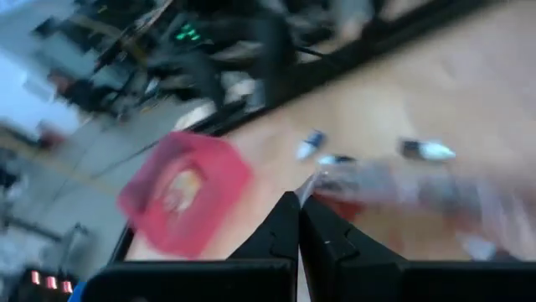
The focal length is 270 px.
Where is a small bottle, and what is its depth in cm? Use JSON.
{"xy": [311, 143], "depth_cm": 37.9}
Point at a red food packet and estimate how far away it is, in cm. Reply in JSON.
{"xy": [181, 193], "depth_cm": 46.4}
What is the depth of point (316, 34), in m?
0.242
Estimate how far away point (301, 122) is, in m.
0.444
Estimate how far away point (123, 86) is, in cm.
426.9
